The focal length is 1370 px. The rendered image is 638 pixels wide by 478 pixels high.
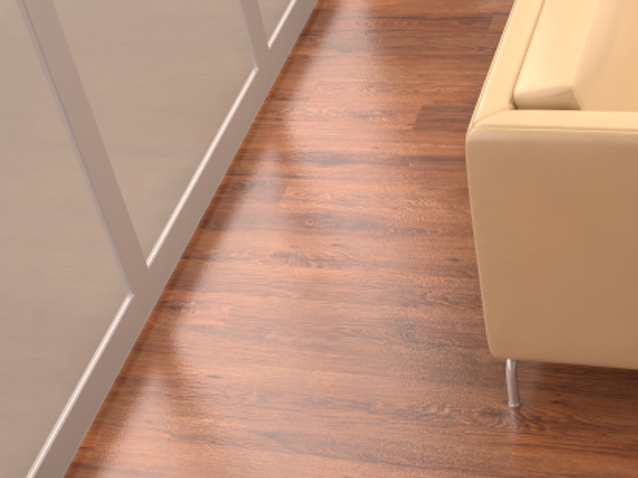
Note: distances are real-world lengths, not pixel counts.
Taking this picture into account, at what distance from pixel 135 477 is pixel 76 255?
551 millimetres

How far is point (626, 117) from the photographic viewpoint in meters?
2.66

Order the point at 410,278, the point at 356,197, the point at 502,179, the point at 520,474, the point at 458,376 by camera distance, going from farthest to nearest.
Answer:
1. the point at 356,197
2. the point at 410,278
3. the point at 458,376
4. the point at 520,474
5. the point at 502,179

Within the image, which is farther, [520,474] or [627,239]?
[520,474]

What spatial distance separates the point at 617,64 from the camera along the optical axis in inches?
114

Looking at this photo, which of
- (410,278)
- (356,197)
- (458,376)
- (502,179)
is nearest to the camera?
(502,179)

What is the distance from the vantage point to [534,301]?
2.96m

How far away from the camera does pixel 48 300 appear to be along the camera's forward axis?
126 inches

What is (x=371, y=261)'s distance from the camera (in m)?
3.71

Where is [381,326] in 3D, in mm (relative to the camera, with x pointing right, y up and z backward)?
(159, -225, -3507)

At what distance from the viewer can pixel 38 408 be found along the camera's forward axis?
3.17 meters

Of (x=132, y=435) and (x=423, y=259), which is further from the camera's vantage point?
(x=423, y=259)

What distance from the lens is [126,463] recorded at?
130 inches

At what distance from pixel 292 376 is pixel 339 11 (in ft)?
5.57

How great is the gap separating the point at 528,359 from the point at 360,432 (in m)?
0.44

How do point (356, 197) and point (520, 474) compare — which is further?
point (356, 197)

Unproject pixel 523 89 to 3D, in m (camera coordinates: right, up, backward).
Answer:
(0.40, 0.29, -2.75)

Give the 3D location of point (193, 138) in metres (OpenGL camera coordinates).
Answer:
(-0.35, 0.27, -3.90)

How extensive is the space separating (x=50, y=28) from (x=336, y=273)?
1.01 meters

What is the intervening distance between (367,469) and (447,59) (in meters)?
1.67

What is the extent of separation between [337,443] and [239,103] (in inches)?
52.4

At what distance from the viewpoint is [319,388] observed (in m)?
3.37

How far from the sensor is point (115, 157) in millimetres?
3481
